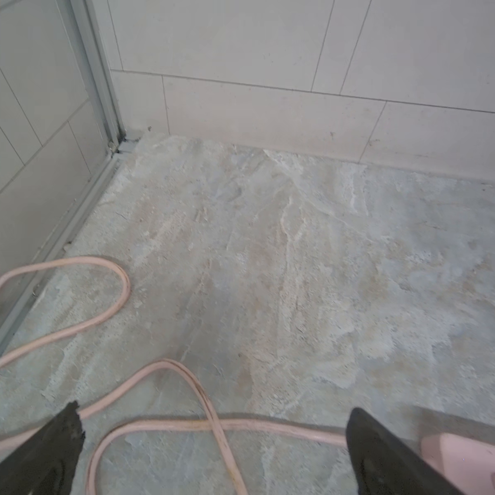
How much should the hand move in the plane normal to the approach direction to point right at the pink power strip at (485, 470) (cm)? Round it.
right 18 cm, then down 10 cm
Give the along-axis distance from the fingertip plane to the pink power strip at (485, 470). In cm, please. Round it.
roughly 4 cm
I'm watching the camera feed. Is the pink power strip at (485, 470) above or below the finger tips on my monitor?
below
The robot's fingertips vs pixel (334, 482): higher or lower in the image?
higher
